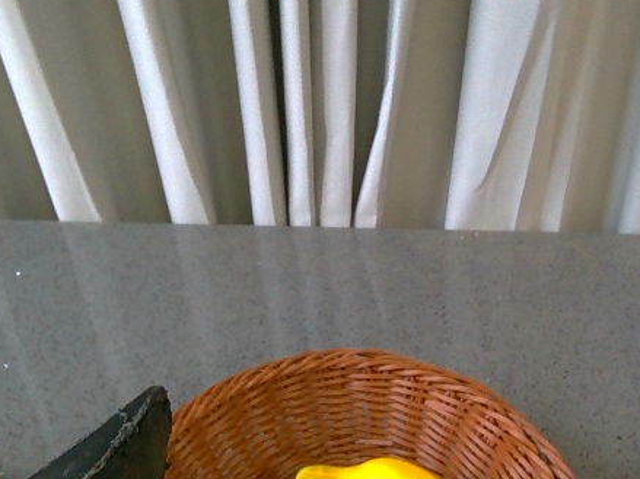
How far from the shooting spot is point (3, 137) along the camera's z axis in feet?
2.276

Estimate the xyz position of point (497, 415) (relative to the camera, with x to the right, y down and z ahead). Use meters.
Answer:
(0.099, 0.098, 0.312)

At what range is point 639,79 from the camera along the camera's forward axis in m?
0.535

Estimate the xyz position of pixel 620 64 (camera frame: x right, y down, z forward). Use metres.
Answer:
(0.281, -0.164, 0.532)

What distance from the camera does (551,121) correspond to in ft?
1.794

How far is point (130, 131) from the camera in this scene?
66.5 cm

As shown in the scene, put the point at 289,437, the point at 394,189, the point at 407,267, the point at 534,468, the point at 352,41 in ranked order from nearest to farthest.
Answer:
the point at 534,468
the point at 289,437
the point at 352,41
the point at 407,267
the point at 394,189

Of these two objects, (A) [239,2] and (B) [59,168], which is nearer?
(A) [239,2]

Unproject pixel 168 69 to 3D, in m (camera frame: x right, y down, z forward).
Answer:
(-0.145, -0.163, 0.581)

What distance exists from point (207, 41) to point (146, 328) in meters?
0.288

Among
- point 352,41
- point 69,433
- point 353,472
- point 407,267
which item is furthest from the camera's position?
point 407,267

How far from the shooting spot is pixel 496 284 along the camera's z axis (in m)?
0.534

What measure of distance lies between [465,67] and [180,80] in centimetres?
27.8

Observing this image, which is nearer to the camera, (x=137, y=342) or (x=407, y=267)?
(x=137, y=342)

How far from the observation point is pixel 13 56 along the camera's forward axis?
0.593 meters

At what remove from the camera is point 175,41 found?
0.579 metres

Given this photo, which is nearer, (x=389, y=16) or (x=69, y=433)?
(x=69, y=433)

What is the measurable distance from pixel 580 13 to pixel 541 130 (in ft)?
0.342

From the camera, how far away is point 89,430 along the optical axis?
41.0cm

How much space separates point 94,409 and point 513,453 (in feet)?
0.975

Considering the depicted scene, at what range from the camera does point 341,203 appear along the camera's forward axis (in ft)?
2.047

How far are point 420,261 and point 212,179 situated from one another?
0.827ft

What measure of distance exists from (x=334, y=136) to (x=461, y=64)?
13.9 cm
